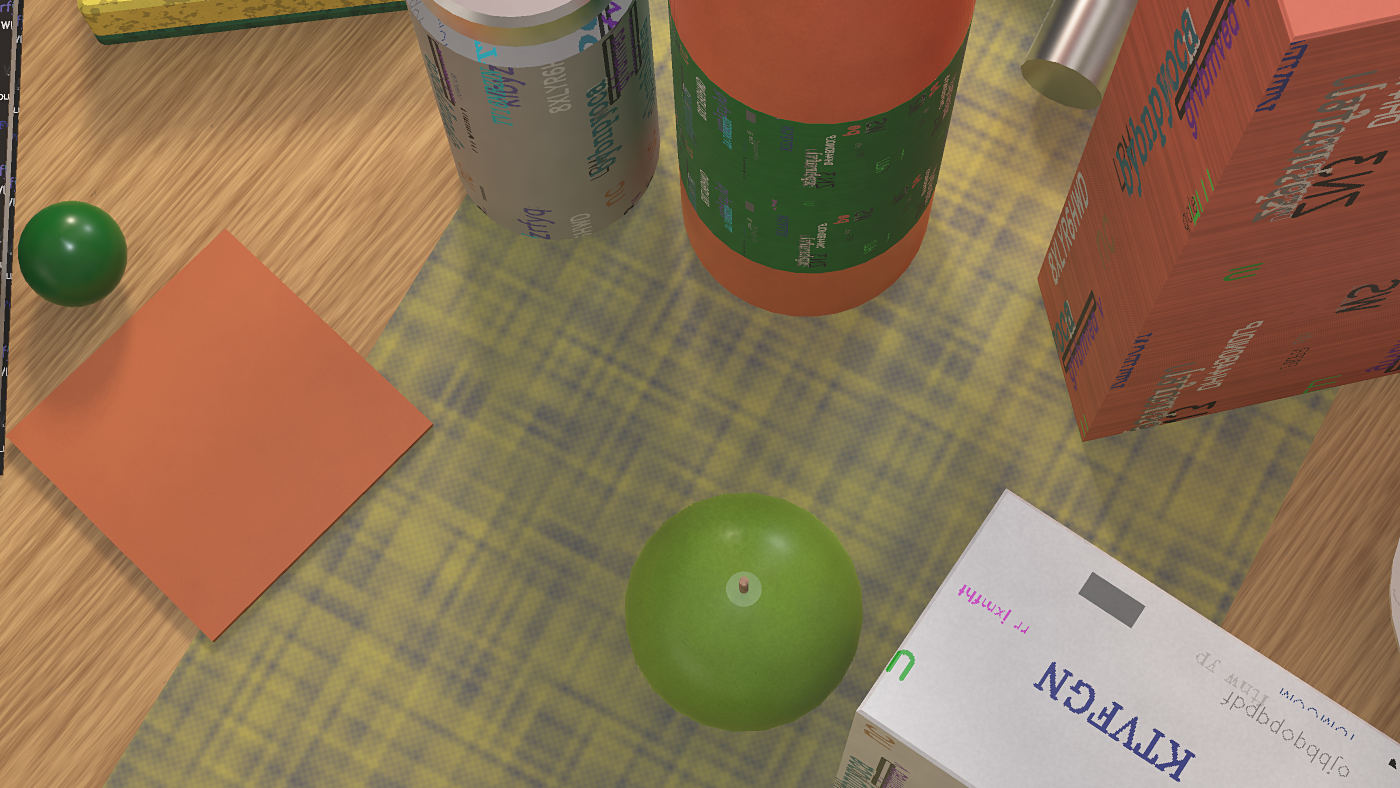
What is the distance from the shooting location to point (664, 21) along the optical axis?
0.754 m

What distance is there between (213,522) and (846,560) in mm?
189

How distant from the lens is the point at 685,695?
2.136ft

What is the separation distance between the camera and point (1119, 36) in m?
0.727

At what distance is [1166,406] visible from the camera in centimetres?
69.4

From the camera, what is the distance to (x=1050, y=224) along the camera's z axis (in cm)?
73.4

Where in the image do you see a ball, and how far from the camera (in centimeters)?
(72, 253), 70.5 centimeters

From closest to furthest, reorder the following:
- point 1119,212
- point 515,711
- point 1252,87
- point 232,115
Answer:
point 1252,87
point 1119,212
point 515,711
point 232,115

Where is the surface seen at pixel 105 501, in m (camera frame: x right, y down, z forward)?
(-0.175, 0.032, 0.712)

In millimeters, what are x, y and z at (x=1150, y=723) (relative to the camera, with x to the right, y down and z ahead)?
(92, 67, 494)

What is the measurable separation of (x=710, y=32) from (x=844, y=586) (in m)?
0.170

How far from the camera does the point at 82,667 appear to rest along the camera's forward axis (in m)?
0.702

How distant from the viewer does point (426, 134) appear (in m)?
0.747

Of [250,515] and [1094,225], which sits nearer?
[1094,225]

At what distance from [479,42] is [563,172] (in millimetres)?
79

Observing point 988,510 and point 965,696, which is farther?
point 988,510

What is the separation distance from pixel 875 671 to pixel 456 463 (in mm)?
138

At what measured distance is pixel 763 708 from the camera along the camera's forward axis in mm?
649
